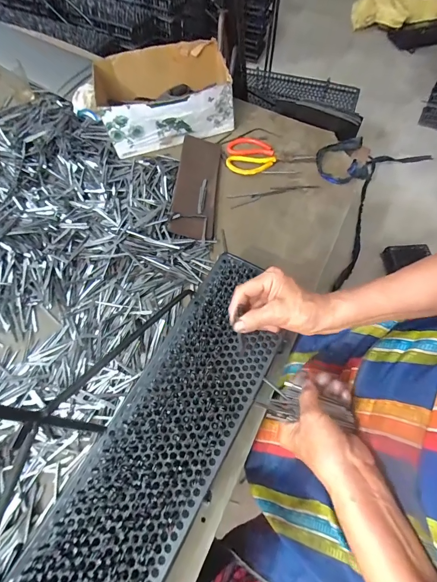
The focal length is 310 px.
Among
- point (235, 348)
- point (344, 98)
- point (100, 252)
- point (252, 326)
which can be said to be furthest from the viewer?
point (344, 98)

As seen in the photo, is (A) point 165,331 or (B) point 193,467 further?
(A) point 165,331

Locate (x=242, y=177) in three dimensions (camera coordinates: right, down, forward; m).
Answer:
(0.050, -0.242, 0.661)

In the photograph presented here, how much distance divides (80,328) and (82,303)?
5.0 centimetres

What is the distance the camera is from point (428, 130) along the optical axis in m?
1.378

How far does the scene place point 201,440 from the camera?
1.245 ft

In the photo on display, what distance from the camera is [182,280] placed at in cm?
55.1

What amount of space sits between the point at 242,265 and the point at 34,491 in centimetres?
42.4

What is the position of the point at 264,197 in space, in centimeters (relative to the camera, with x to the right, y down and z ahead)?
(9.4, -19.2, 63.7)

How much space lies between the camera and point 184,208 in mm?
594

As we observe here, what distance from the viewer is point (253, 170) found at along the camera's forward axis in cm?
66.4

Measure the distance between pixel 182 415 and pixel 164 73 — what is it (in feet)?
2.505

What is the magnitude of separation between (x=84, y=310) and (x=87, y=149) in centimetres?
41.0

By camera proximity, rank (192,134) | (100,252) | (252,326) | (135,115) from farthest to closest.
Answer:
1. (192,134)
2. (135,115)
3. (100,252)
4. (252,326)

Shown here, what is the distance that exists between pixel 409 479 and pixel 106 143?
79.8cm

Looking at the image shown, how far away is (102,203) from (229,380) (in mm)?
441

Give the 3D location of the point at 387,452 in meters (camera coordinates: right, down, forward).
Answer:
(0.164, 0.157, 0.301)

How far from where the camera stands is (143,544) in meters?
0.333

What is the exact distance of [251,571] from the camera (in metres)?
0.396

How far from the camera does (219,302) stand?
45.5 cm

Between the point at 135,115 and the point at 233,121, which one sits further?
the point at 233,121

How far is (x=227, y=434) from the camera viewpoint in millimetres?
383

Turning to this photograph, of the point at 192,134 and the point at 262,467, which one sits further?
the point at 192,134
